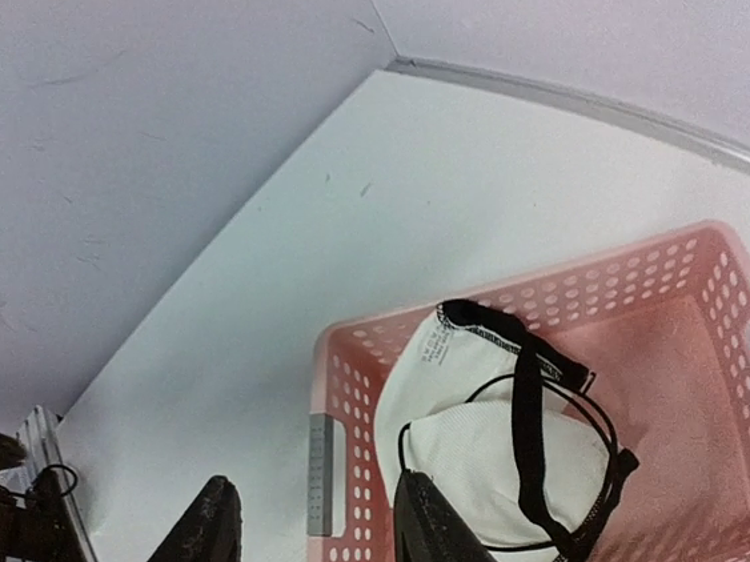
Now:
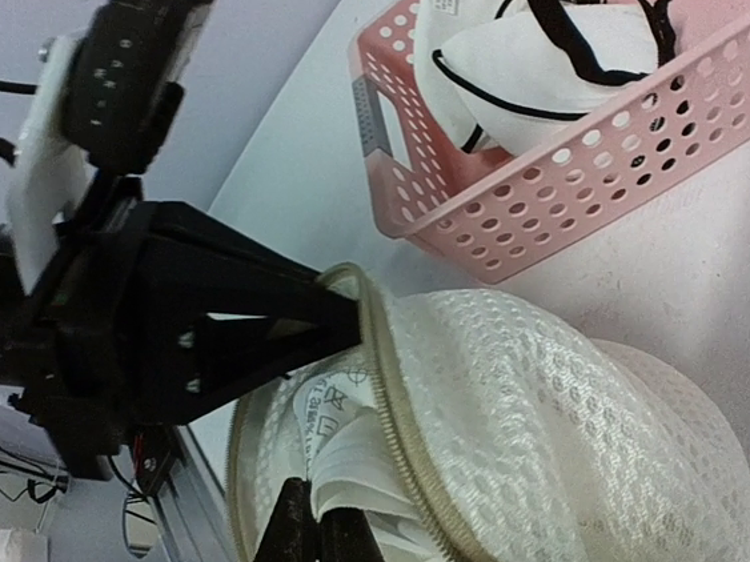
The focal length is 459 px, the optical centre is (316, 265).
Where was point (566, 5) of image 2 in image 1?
[546, 409]
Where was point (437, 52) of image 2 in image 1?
[405, 428]
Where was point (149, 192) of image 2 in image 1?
[75, 307]
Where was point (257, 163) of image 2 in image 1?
[191, 312]
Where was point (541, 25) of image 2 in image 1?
[512, 428]
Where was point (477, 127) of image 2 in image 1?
hidden
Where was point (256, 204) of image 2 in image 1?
[183, 371]
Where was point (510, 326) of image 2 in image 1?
out of view
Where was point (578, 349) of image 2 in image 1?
out of view
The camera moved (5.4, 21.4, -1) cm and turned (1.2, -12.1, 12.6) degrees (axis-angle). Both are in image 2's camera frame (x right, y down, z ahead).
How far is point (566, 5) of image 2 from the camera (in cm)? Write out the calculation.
Same point in image 1: (546, 409)
Lens distortion: too large to triangulate
Estimated depth ≈ 22.2 cm
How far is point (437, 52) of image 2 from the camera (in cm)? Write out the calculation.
Same point in image 1: (405, 428)
Lens distortion: too large to triangulate
Estimated depth ≈ 25.1 cm
